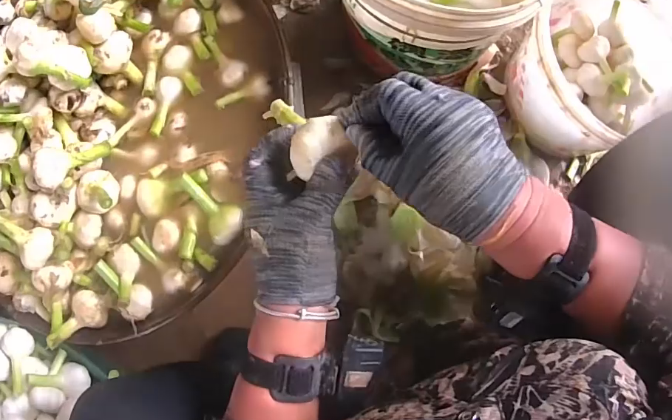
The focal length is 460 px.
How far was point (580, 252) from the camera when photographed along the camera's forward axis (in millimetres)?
273

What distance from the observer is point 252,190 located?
0.33 m

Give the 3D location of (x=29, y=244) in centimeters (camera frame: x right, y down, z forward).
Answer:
(-40.0, 4.1, 49.6)

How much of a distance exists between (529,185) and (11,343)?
0.69 m

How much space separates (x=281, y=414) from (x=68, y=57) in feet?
1.58

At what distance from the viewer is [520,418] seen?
22.2cm

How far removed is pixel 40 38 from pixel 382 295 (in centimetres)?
58.9

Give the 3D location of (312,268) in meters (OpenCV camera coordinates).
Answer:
(-0.016, 0.040, 0.312)

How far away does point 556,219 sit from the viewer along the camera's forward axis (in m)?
0.28

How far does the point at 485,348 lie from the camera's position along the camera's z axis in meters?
0.36

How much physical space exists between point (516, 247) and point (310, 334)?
0.16m

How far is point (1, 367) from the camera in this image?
52.5 centimetres

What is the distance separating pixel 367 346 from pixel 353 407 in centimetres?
5.4

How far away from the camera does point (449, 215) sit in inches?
11.21

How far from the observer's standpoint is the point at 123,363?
0.75 m

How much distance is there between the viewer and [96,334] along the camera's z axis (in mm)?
561

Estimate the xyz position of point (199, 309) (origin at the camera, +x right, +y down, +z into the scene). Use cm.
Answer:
(-25.1, 18.2, 79.7)

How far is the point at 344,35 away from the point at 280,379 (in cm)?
60.1
